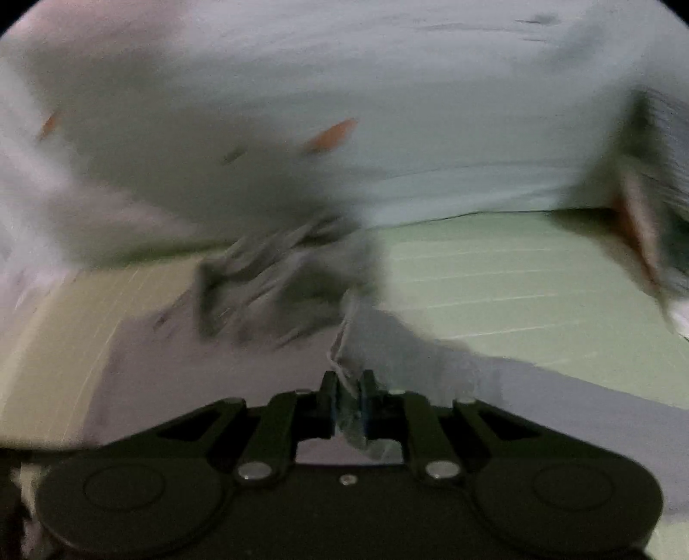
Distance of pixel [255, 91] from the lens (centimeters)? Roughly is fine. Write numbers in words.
twenty-eight centimetres
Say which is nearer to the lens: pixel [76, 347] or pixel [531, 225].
pixel [76, 347]
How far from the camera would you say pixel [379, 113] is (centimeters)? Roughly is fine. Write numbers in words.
thirty-one centimetres
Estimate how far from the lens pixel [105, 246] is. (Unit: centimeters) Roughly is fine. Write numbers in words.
forty-seven centimetres
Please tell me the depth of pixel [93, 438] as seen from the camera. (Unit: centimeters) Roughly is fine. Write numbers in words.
twenty-three centimetres
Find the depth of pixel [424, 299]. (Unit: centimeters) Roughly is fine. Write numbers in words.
thirty-five centimetres
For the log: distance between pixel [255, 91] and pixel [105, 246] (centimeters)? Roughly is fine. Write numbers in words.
forty-two centimetres
